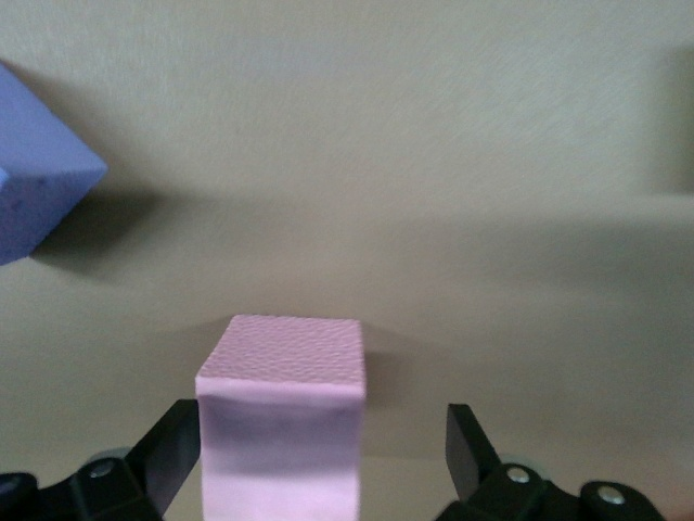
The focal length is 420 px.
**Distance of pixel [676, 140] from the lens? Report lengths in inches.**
7.2 in

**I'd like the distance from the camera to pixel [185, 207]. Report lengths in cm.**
18.8 cm

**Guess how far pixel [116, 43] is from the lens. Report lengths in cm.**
17.0 cm

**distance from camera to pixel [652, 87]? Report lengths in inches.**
7.0 in

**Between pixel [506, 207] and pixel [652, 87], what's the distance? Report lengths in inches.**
3.0 in

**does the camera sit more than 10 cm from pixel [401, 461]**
yes

